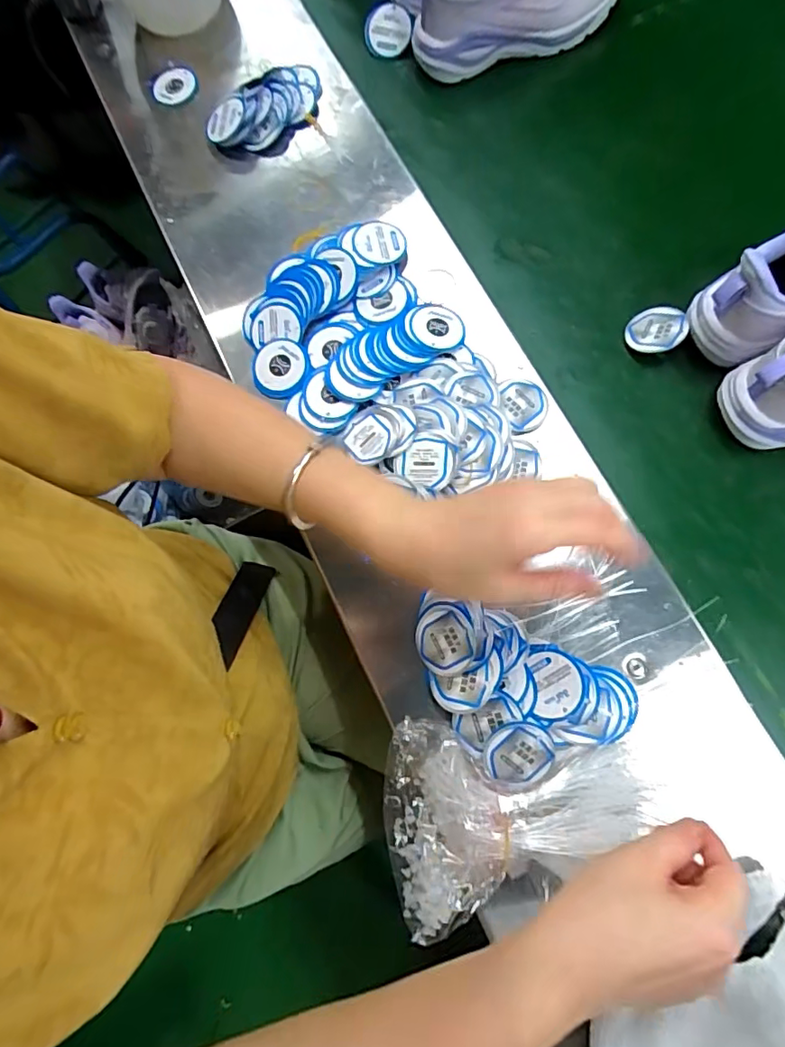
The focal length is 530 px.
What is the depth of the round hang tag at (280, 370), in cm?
46.8
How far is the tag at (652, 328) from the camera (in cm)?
47.3
